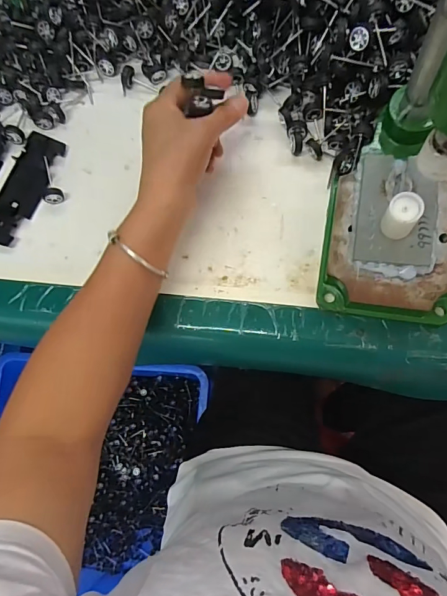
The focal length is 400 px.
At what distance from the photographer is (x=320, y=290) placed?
0.368 m

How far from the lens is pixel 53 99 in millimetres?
465

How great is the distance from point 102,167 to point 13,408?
0.265 m

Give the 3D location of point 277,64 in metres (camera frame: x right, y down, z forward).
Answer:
(0.053, -0.221, 0.413)

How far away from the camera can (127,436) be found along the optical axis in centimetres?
93.8

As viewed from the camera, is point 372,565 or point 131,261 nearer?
point 372,565

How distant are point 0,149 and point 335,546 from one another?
49.8 cm

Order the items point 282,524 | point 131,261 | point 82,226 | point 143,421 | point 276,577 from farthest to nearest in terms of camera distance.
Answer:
point 143,421, point 82,226, point 131,261, point 282,524, point 276,577

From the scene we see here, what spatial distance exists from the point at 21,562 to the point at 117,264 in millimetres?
208

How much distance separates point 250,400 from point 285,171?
335 mm

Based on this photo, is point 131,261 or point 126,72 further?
point 126,72

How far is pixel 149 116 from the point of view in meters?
0.359

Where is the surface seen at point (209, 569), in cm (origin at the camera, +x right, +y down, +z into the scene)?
(-0.8, 15.9, 21.7)

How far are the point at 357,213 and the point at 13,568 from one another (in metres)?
0.344

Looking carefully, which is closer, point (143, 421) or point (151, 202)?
point (151, 202)

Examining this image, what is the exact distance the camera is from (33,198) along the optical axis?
44.4cm

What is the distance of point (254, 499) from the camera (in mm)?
359

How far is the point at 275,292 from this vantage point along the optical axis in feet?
1.248

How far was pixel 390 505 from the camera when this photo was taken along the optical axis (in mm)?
390

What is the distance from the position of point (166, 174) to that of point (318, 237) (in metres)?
0.148

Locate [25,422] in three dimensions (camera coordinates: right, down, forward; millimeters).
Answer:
(-140, 89, 279)

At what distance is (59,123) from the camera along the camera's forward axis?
18.23 inches

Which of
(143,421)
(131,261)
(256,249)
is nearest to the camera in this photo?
(131,261)
